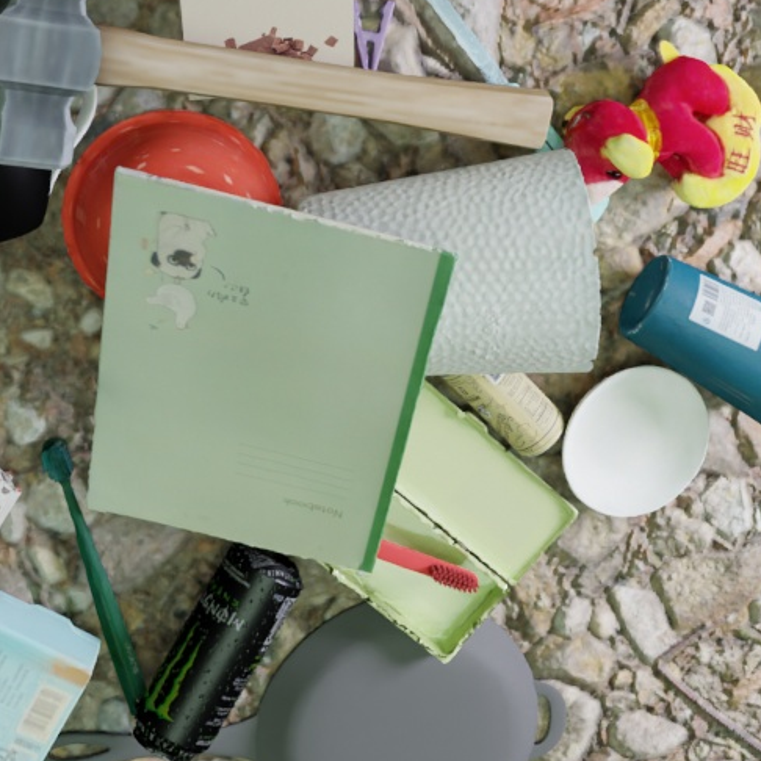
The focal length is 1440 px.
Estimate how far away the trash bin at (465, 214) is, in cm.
84.1
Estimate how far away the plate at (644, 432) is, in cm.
93.9
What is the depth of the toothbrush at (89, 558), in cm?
89.1
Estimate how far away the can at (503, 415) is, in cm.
91.1
